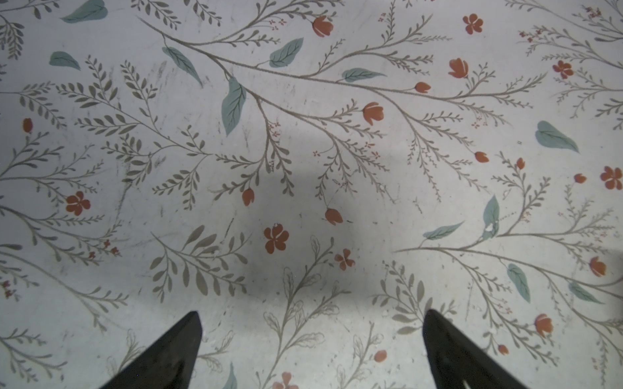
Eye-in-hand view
What's the distance from my viewpoint to the spot at pixel x=567, y=45?
17.3 centimetres.
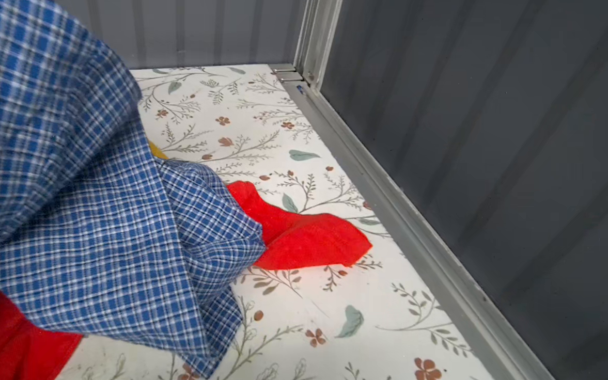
What's the distance from my viewpoint to the spot at pixel x=539, y=128?
30.8 centimetres.
